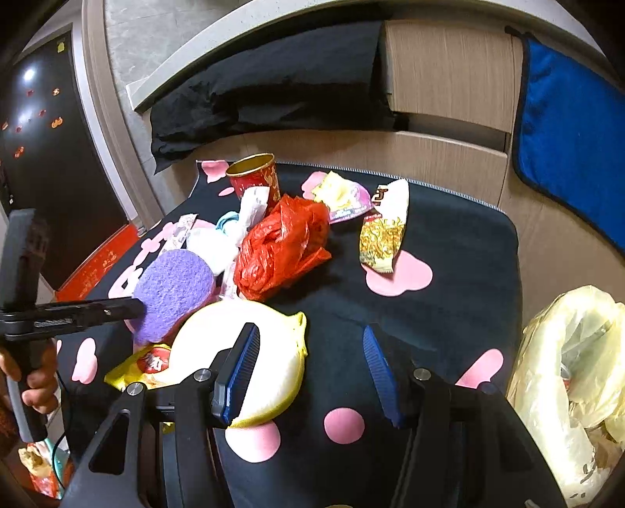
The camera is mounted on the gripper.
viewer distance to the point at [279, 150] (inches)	15.5
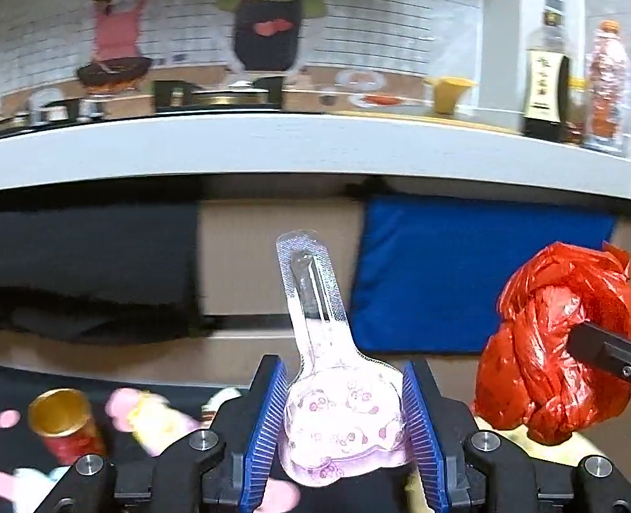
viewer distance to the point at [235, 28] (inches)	31.3
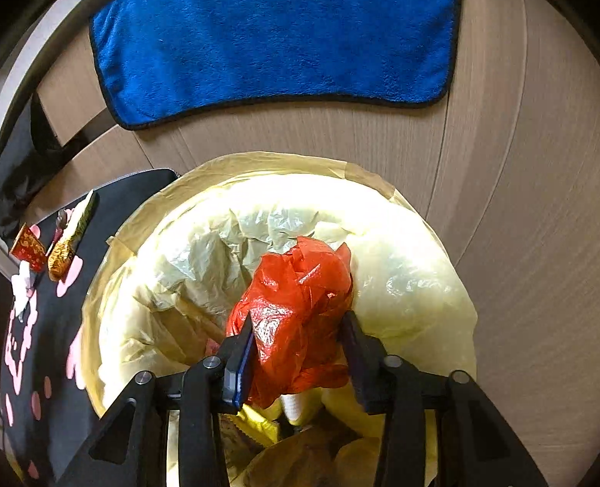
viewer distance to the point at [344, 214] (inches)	5.6
